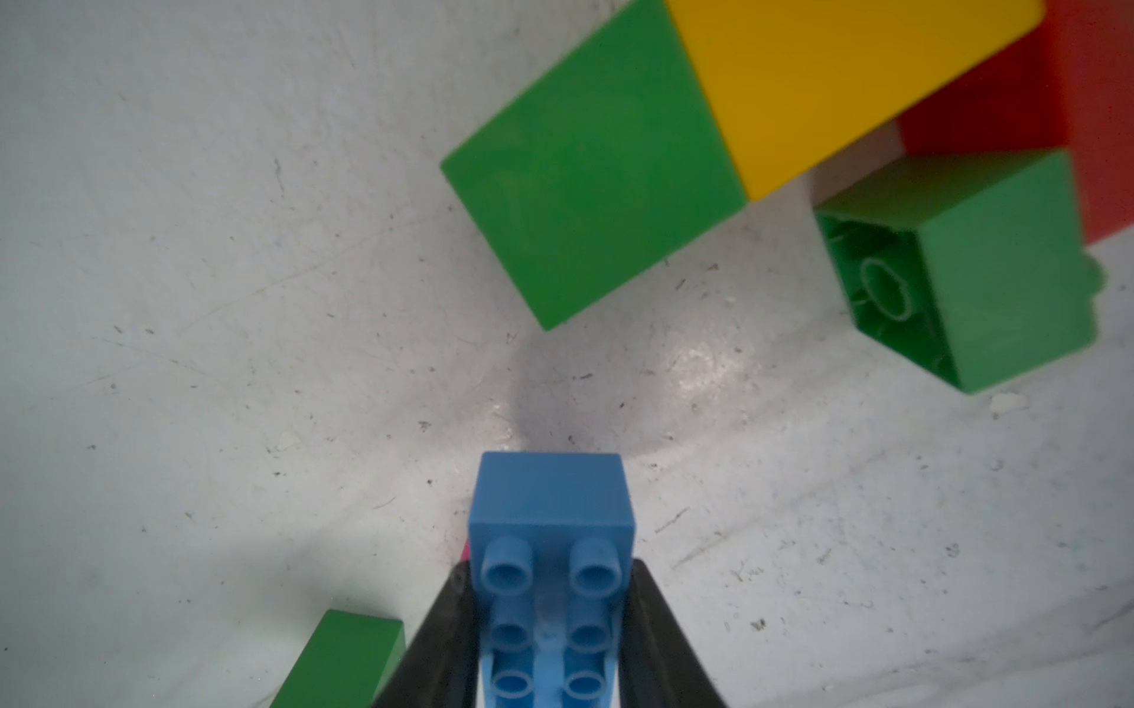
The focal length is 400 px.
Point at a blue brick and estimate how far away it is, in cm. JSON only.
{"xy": [553, 514], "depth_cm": 7.8}
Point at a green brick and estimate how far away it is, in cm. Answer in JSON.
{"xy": [596, 175], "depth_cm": 6.2}
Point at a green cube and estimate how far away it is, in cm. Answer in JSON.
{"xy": [344, 667], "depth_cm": 14.3}
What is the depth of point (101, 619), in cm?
17.6
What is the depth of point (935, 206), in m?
0.062
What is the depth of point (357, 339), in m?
0.112
